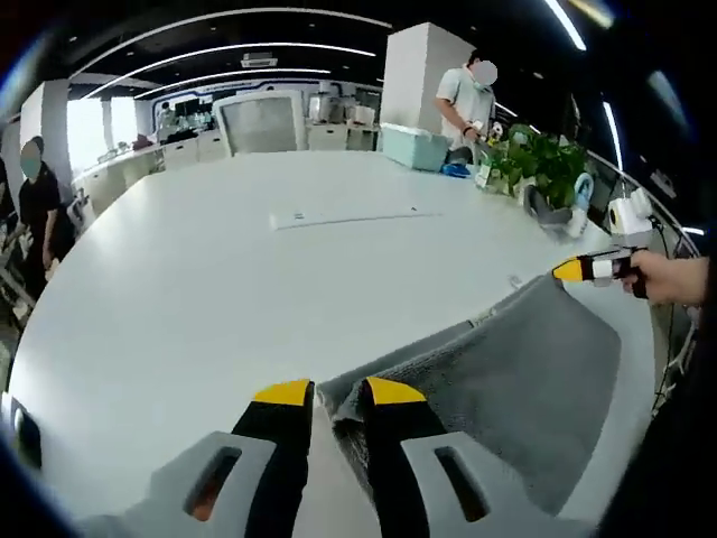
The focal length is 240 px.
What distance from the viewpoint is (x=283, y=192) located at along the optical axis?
0.415 metres

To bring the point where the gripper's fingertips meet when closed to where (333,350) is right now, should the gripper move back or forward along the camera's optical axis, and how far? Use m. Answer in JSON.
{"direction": "forward", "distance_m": 0.043}

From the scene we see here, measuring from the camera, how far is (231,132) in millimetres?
886

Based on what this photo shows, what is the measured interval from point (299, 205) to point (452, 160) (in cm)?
62.0

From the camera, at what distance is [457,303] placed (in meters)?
0.217

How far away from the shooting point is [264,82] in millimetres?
4063

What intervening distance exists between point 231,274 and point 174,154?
2.439 meters

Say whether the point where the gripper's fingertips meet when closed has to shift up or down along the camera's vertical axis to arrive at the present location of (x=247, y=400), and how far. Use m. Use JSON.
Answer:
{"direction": "down", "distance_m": 0.032}

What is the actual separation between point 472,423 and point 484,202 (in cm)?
56.7

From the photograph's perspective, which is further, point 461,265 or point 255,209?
point 255,209

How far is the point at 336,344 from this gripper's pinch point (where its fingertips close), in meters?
0.048

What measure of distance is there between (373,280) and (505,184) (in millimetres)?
637

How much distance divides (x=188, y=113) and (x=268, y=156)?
201.66 inches

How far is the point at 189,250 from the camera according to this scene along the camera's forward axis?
0.249 metres

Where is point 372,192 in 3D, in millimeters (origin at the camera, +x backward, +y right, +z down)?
(-450, 49, -159)

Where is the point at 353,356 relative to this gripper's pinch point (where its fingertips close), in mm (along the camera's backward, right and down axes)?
(-40, 7, 10)

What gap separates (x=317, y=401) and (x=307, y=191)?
1.235ft

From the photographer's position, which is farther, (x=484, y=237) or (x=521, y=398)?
(x=484, y=237)

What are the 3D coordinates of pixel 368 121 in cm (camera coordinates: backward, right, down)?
(-266.7, 26.9, -198.8)

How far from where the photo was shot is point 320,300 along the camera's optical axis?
0.207 meters

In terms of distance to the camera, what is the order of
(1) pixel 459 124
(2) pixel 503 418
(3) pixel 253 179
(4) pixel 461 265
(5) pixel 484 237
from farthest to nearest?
1. (1) pixel 459 124
2. (3) pixel 253 179
3. (5) pixel 484 237
4. (4) pixel 461 265
5. (2) pixel 503 418

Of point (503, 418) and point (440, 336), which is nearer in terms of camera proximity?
point (503, 418)

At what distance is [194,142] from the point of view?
1699 mm

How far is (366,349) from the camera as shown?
17.0 cm

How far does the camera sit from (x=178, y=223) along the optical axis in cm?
30.2

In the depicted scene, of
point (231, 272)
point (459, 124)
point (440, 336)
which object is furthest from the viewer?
point (459, 124)

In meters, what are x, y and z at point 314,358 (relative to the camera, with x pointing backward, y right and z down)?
(-0.160, -0.024, 0.060)
